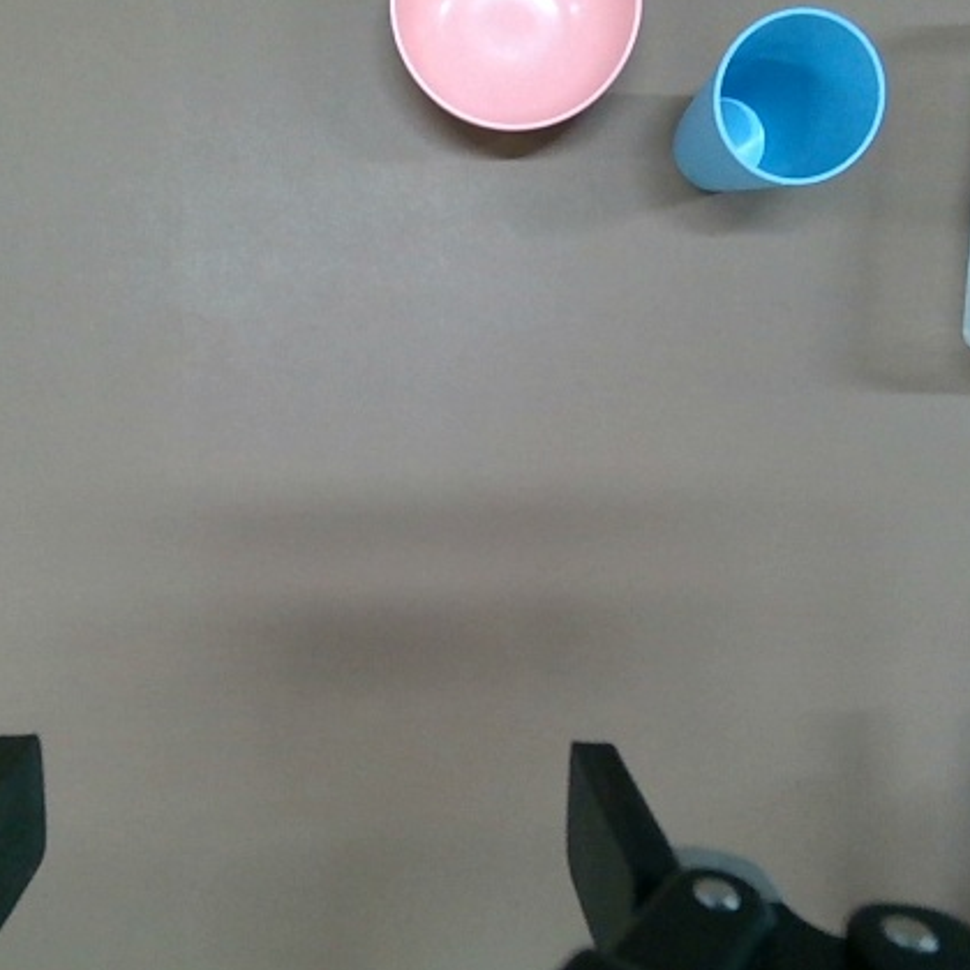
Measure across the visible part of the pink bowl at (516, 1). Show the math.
True span ~ 13.6 cm
Opposite edges: (391, 4), (640, 4)
Span in the image = 640 - 391 = 249 px
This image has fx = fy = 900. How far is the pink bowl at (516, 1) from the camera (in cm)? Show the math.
Depth = focal length * true span / span in the image = 900 * 13.6 / 249 = 49.2 cm
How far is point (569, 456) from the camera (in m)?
0.56
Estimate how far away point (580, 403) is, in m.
0.55
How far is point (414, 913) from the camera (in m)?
0.59
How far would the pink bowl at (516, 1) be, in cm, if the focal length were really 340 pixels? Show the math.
Depth = focal length * true span / span in the image = 340 * 13.6 / 249 = 18.6 cm
